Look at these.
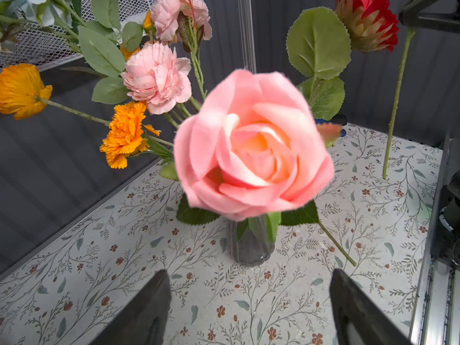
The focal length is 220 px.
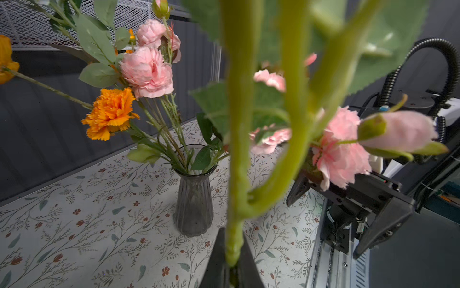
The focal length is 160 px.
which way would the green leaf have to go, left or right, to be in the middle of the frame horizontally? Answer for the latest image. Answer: Right
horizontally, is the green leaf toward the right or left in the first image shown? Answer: Right
